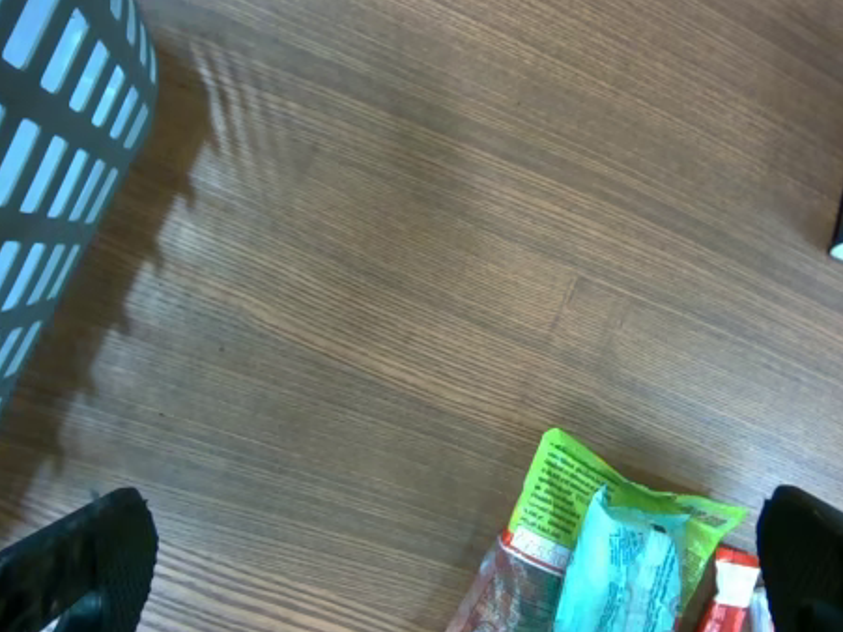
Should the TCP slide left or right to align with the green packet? right
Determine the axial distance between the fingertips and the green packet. about 0.189 metres
